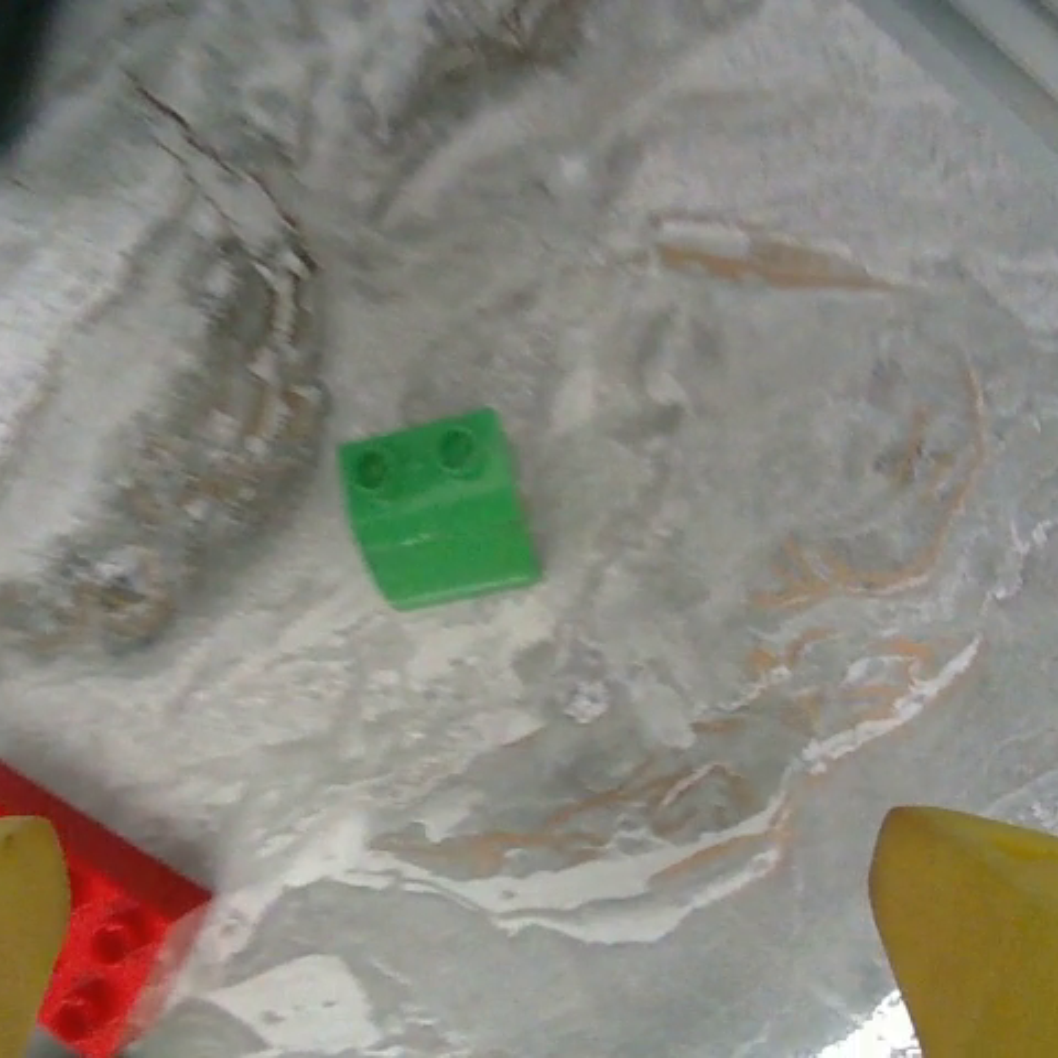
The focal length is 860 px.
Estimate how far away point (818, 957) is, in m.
0.16
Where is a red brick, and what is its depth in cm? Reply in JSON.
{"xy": [120, 900], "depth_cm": 17.0}
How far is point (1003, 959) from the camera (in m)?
0.07
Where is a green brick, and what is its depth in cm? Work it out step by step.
Location: (439, 510)
Edges: (353, 535), (518, 493)
Size in pixels = √((518 - 353)² + (535 - 493)²) = 170 px
Real size ≈ 3.2 cm
Distance from the camera = focal length × real size / size in pixels = 860 × 3.2 / 170 = 16.2 cm
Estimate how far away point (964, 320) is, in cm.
17.5
